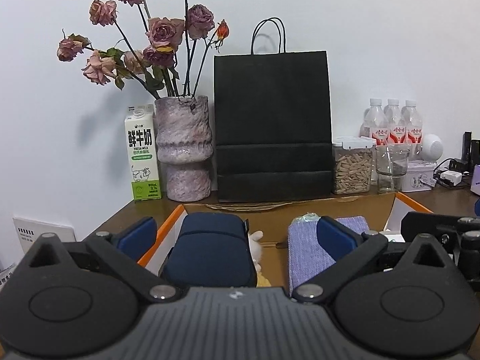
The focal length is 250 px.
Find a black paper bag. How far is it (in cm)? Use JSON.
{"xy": [273, 126], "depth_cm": 54.5}
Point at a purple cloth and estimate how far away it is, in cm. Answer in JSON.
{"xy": [306, 250], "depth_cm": 26.9}
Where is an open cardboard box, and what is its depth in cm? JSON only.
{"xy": [306, 205], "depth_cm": 34.7}
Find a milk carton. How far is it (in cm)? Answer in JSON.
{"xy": [143, 153], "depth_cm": 59.0}
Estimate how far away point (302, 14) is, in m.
0.59
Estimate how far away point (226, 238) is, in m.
0.23
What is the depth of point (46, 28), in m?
0.65
